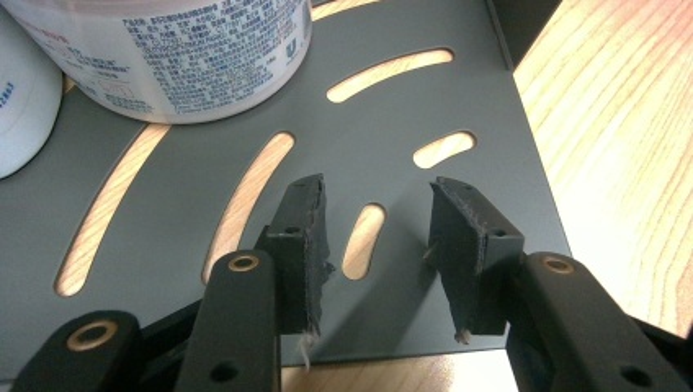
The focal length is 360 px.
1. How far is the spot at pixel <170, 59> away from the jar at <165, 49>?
0.3 centimetres.
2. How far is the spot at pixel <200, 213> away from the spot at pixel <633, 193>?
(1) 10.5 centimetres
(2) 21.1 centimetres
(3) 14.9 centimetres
3
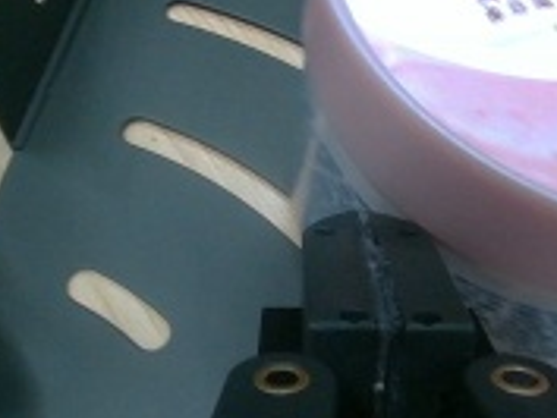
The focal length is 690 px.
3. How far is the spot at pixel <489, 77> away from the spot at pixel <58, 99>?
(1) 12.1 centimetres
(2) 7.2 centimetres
1
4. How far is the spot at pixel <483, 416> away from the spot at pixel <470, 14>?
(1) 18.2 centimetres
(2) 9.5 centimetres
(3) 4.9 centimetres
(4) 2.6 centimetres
3
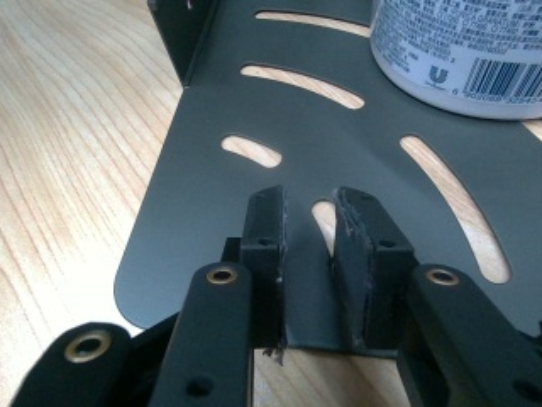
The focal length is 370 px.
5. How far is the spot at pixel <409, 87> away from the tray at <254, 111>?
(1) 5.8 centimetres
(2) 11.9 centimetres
1
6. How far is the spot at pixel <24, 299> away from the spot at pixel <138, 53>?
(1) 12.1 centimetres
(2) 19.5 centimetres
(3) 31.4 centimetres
1
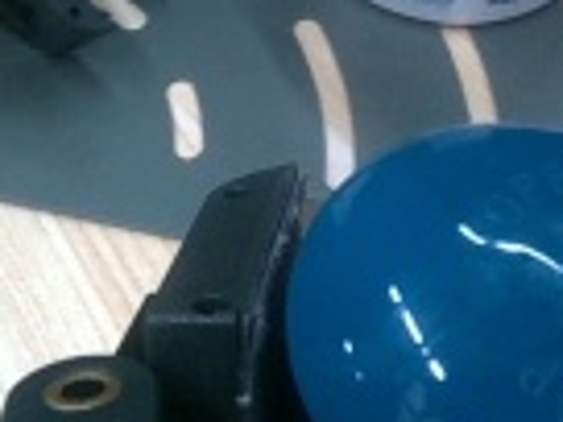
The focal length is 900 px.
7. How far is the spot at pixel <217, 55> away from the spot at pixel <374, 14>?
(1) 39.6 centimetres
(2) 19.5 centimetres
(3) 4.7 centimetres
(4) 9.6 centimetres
3
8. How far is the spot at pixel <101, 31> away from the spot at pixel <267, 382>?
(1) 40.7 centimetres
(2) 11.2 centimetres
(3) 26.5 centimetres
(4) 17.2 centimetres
4
